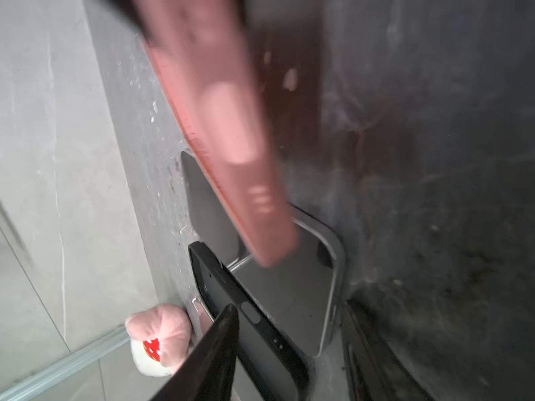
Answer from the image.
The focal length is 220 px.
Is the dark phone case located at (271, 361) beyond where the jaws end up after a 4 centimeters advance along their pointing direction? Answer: no
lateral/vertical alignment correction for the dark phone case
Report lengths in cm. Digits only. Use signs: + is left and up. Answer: [1.3, -8.3]
